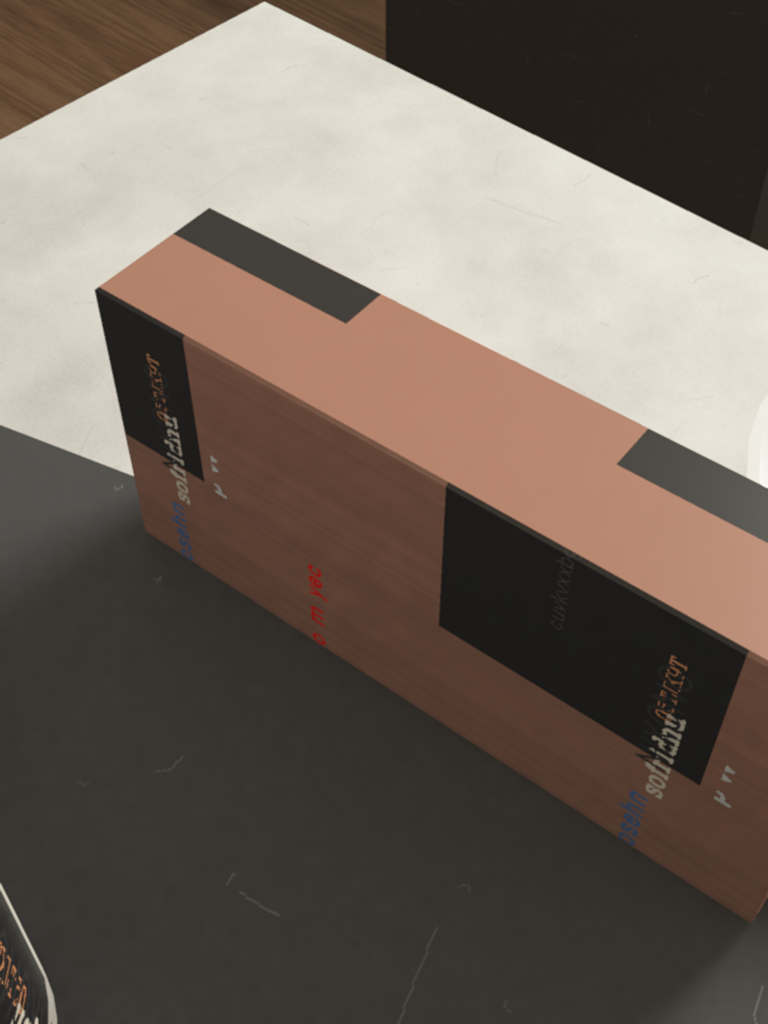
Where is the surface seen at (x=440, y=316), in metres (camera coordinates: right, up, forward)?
(0.018, 0.063, 0.430)

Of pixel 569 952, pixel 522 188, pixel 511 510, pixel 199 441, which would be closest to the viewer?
pixel 511 510

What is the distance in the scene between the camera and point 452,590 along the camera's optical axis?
0.946ft

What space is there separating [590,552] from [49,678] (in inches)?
6.08

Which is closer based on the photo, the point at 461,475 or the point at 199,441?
the point at 461,475

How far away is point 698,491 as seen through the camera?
26.4 centimetres

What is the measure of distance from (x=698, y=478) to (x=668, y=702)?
4.5 cm

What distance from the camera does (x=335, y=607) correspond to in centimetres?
32.7

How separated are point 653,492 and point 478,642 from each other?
0.182 feet

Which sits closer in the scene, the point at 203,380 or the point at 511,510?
the point at 511,510

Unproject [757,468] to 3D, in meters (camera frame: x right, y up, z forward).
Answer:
(0.092, 0.011, 0.329)

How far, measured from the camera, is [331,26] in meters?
2.044

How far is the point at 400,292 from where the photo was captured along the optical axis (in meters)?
0.437

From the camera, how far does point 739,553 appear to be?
0.254 meters

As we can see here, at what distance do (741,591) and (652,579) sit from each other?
16 mm

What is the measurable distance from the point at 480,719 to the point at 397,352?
9.0 cm

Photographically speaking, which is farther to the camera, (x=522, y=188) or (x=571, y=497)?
(x=522, y=188)

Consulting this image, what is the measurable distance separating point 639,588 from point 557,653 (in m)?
0.035

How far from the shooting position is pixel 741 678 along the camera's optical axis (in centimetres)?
24.4

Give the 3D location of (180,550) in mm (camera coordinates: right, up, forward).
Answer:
(-55, -10, 363)

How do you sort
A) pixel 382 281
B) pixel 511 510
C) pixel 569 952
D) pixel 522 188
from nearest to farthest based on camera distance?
1. pixel 511 510
2. pixel 569 952
3. pixel 382 281
4. pixel 522 188

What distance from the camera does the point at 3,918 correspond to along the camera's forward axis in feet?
0.756

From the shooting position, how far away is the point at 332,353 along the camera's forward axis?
290 millimetres
